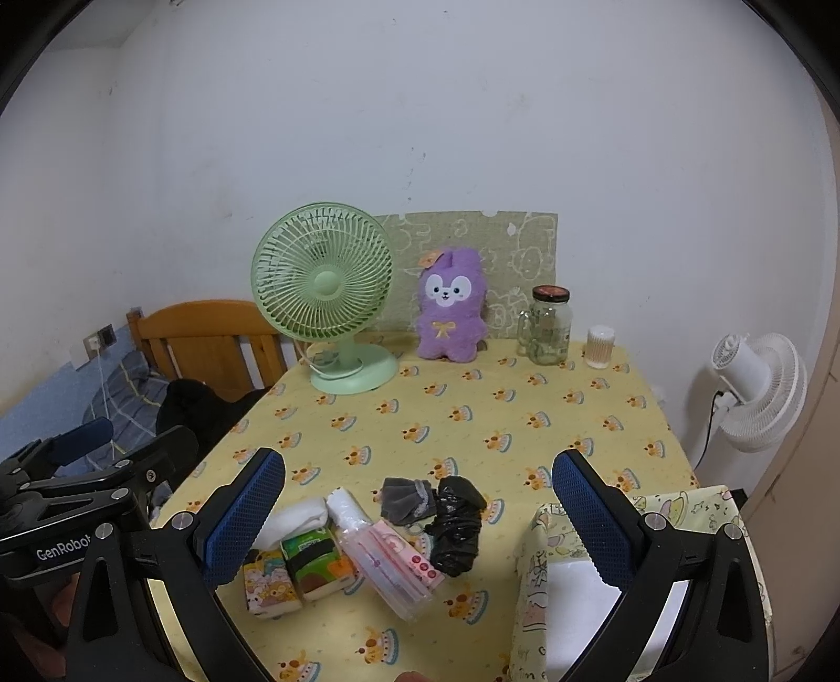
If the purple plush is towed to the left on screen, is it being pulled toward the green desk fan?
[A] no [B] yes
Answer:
B
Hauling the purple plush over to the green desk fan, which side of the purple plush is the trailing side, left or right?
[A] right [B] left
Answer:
A
